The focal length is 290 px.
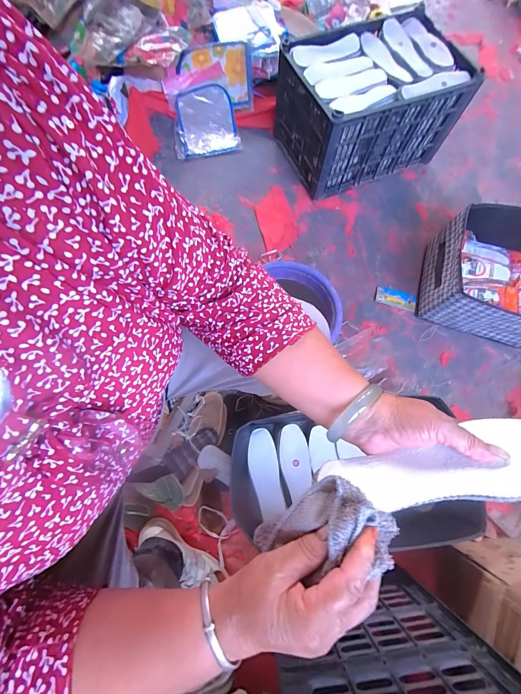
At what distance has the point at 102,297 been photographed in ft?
0.680

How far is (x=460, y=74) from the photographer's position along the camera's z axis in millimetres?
829

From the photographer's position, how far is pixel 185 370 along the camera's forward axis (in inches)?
16.80

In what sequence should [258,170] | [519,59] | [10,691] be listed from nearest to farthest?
[10,691] < [258,170] < [519,59]

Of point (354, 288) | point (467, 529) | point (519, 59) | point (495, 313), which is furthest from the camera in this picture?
point (519, 59)

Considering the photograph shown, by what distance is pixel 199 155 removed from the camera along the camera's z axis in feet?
3.631

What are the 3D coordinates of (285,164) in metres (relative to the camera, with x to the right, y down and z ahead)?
(0.093, -0.681, 1.075)

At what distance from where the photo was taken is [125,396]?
0.874 feet

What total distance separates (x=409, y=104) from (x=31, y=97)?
995 millimetres

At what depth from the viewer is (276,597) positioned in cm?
21.2

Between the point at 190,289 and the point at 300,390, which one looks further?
the point at 300,390

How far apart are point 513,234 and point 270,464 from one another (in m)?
0.961

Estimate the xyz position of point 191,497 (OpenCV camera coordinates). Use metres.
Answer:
(-0.166, 0.362, 0.717)

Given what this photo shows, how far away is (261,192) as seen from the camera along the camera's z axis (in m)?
1.044

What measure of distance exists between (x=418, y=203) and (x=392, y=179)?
15.8 cm

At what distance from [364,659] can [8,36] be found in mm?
668

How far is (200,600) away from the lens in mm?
239

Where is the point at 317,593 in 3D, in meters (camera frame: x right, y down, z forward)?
(0.040, 0.172, 0.210)

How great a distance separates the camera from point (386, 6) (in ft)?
4.506

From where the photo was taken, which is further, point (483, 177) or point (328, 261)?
point (483, 177)

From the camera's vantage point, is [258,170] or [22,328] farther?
[258,170]

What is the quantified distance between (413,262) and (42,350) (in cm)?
101.9

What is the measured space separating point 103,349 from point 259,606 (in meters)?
0.220
